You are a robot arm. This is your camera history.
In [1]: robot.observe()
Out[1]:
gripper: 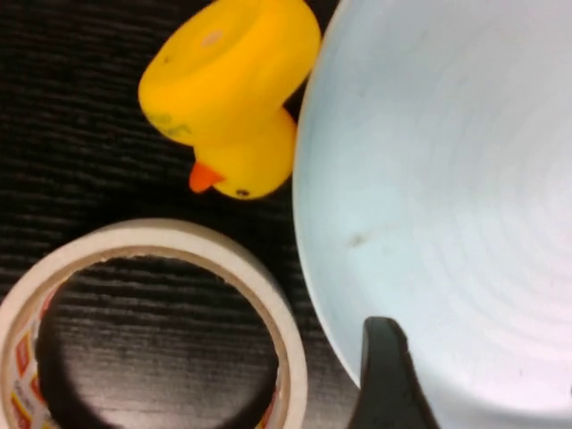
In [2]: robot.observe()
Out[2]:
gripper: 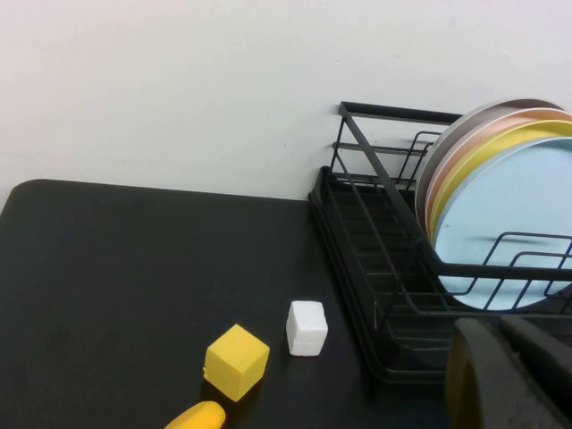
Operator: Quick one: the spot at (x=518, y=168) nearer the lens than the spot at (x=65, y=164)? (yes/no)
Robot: yes
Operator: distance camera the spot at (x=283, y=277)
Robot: Depth: 58.4 centimetres.
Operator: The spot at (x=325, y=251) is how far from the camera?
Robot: Depth: 63.9 centimetres.
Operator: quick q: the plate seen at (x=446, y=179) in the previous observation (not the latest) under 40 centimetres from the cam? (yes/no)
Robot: yes
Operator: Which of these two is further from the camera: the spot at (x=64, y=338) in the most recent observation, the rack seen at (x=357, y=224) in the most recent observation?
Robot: I'd go with the rack seen at (x=357, y=224) in the most recent observation.
